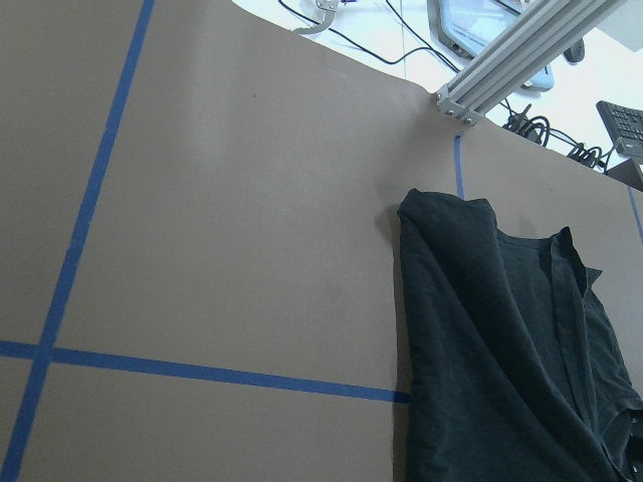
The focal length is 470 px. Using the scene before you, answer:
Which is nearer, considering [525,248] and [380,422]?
[380,422]

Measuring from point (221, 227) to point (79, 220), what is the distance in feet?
0.36

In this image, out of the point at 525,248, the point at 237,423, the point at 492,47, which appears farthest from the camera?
the point at 525,248

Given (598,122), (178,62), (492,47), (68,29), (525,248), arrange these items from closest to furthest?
(68,29) → (178,62) → (492,47) → (525,248) → (598,122)

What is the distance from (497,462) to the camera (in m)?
0.45

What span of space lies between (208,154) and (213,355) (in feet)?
0.61

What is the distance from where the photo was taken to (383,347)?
17.60 inches

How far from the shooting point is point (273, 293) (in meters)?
0.41

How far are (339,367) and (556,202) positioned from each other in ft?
1.51

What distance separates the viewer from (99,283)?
34.8 cm

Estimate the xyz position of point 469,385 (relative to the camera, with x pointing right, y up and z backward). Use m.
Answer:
(0.146, -0.140, -0.462)

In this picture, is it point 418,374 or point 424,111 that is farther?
point 424,111

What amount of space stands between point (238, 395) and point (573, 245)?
0.47m

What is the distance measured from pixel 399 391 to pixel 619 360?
34.2 centimetres

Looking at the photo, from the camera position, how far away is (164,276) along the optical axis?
37.3cm

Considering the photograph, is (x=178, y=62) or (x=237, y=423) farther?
(x=178, y=62)

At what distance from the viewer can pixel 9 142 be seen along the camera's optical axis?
355 millimetres

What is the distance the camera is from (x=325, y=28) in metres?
0.75

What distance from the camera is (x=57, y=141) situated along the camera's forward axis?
1.224 feet

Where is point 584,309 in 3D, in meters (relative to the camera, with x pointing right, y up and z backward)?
(0.326, -0.082, -0.581)

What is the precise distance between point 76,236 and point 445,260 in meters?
0.35

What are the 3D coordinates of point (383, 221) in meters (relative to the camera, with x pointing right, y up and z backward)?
(0.067, 0.024, -0.510)

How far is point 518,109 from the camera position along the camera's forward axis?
36.83 inches
